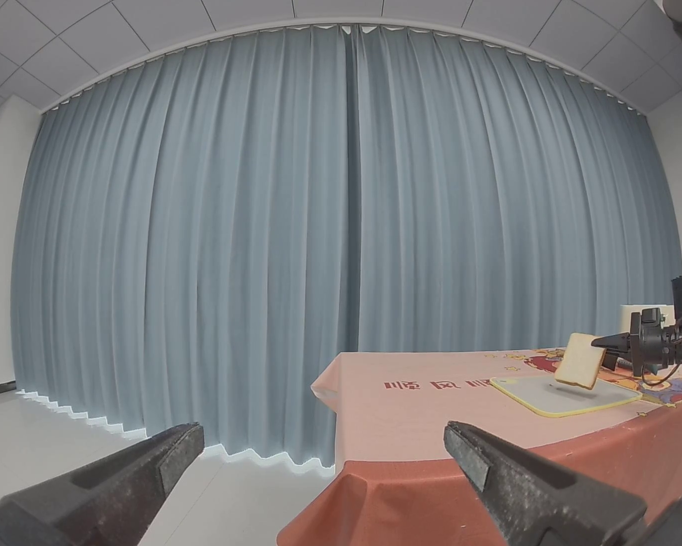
how far is the point at (501, 181) from the point at (136, 307) in real life
Use cm.
Answer: 226 centimetres.
What's the spatial distance between the point at (314, 475) and the point at (286, 343) (cm)?
Answer: 74 centimetres.
From where this photo was taken, how far away is the point at (286, 343) (cm)?
Answer: 127 centimetres.
For this image, determine the depth of the point at (310, 293). Use cm.
Answer: 127 centimetres.
How much distance separates the camera from the point at (258, 437) (cm)?
Answer: 122 centimetres.
What's the camera depth reading for the point at (136, 307) (cm)?
Answer: 126 centimetres.
Please tell me the depth of the point at (314, 475) as seen from the camera. Use cm.
Answer: 113 centimetres.
How far away does the point at (458, 343) sit from the point where this was shot (cm)?
Answer: 128 centimetres.
